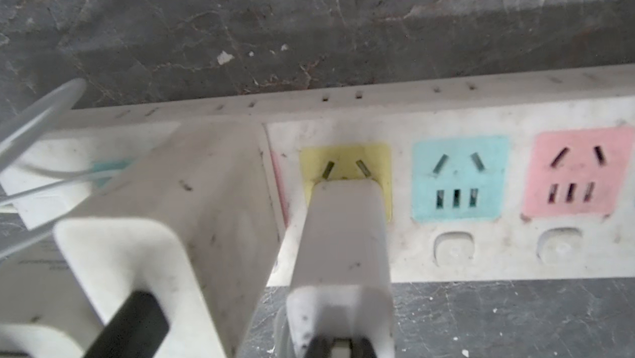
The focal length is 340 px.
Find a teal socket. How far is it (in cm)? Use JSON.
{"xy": [457, 179], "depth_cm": 12.6}
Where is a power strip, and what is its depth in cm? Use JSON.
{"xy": [601, 248], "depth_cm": 13.7}
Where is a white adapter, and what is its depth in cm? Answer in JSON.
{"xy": [343, 235], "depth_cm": 9.8}
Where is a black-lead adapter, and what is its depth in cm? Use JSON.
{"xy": [171, 246], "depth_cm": 7.3}
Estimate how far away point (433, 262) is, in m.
0.144
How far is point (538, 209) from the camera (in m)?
0.130
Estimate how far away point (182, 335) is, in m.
0.084
